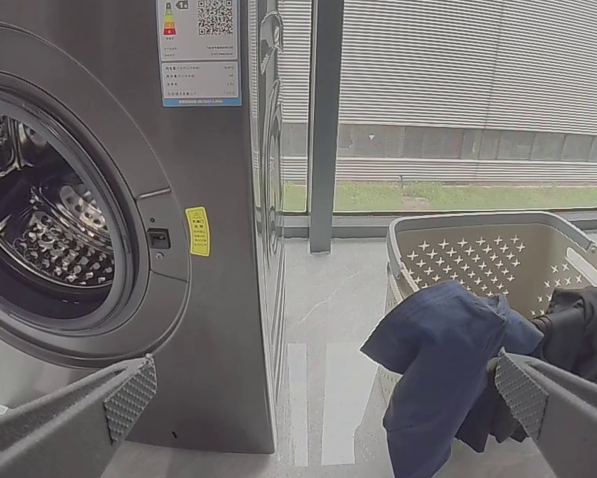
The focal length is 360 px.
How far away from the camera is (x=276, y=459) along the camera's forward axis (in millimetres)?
613

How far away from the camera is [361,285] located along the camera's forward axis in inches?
39.87

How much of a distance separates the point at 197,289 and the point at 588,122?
4.713 ft

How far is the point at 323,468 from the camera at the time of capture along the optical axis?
597 millimetres

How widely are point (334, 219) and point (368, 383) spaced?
0.600m

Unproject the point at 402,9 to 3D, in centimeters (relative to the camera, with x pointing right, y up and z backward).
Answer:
(29.7, 65.0, -88.3)

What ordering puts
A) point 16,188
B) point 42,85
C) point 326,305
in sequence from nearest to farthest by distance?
point 42,85
point 16,188
point 326,305

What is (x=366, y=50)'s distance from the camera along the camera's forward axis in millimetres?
954

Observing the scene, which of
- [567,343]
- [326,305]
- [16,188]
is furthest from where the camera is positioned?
[326,305]

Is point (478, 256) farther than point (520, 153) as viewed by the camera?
No

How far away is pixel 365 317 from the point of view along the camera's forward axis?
0.908 metres

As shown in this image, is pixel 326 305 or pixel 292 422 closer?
pixel 292 422

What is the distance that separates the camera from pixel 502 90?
100.8 centimetres

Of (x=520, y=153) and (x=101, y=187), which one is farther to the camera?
(x=520, y=153)

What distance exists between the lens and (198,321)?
0.414 m

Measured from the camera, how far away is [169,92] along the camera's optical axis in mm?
273

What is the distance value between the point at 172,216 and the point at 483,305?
35.8 centimetres

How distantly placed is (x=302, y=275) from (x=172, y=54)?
843 mm

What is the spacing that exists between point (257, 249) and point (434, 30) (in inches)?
36.90

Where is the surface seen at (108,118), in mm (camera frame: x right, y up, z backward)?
(-170, 102, -290)

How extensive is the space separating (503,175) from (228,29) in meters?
1.233

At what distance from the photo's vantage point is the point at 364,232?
1196mm

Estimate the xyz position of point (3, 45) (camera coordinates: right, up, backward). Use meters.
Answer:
(-0.277, 0.166, -0.250)
